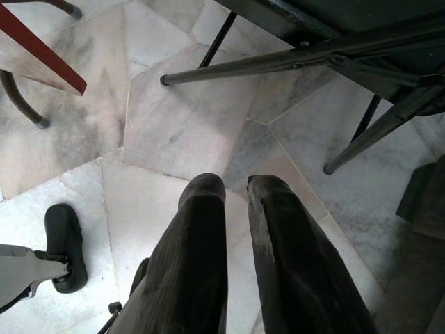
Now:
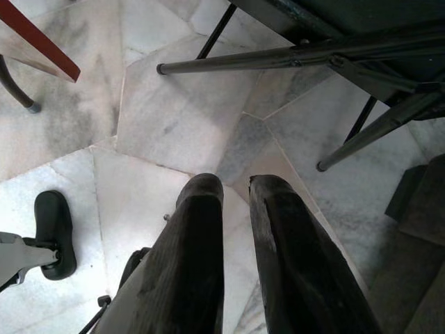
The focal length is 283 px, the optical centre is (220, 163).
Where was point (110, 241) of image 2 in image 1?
[120, 252]
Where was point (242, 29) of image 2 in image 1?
[242, 38]
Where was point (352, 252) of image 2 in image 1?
[364, 255]
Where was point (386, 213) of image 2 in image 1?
[397, 214]
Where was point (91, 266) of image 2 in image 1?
[102, 278]
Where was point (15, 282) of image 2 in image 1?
[27, 296]
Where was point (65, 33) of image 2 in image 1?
[71, 50]
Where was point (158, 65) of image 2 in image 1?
[162, 77]
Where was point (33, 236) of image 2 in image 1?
[44, 249]
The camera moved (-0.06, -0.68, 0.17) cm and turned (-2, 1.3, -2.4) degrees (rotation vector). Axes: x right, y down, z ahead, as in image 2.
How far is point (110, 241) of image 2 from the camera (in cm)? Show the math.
Match in image 1: (120, 252)
Lens distortion: small
Corrected for the turn = (120, 252) rotated by (2, -1.3, 2.4) degrees = (110, 238)
Shift in y = 238 − 241 = -3 px, too small to triangulate
Estimated depth ≈ 64.5 cm
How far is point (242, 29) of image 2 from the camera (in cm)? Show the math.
Match in image 1: (242, 38)
Lens distortion: small
Corrected for the turn = (242, 38) rotated by (2, -1.3, 2.4) degrees = (241, 27)
Shift in y = 27 − 29 = -2 px, too small to triangulate
Estimated depth ≈ 68.0 cm
